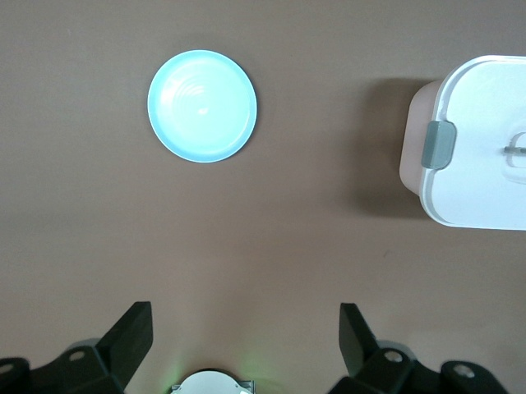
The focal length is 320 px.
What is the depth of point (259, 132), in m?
0.57
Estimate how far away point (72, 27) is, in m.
0.52
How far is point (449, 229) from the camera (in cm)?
63.5
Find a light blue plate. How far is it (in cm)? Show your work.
Pixel: (201, 96)
Opposite edges: (202, 50), (202, 162)
Size in the image = 162 - 50 = 112 px
True size ≈ 18.4 cm
Depth = focal length · true size / size in the image = 320 · 18.4 / 112 = 52.6 cm
